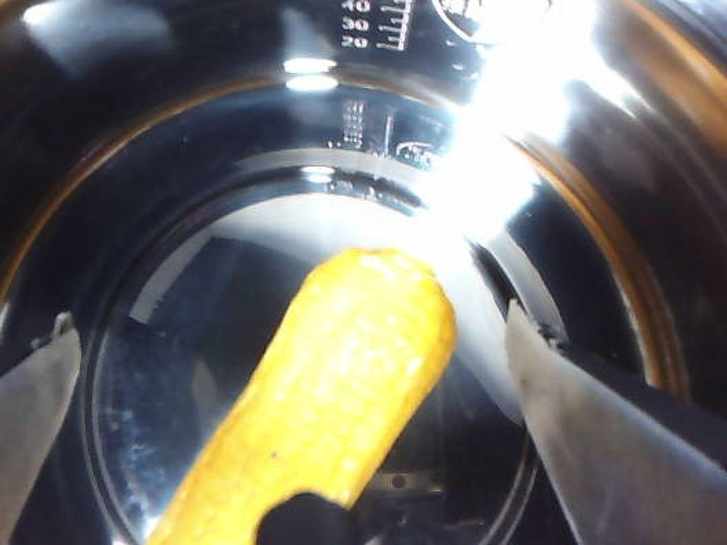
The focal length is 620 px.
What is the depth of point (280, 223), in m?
0.207
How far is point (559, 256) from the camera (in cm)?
17.2
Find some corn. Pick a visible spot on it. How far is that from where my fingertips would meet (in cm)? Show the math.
Where the fingertips would meet: pixel (296, 332), depth ≈ 13.4 cm
Corn: pixel (328, 392), depth ≈ 14.3 cm
Ahead = object depth − fingertip depth = 14.3 − 13.4 = 0.9 cm
Right of the fingertips ≈ 0.7 cm
Down from the fingertips ≈ 1.6 cm
Straight-line distance = √(ahead² + right² + down²) = √(0.9² + 0.7² + 1.6²) = 2.0 cm
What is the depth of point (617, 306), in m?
0.157
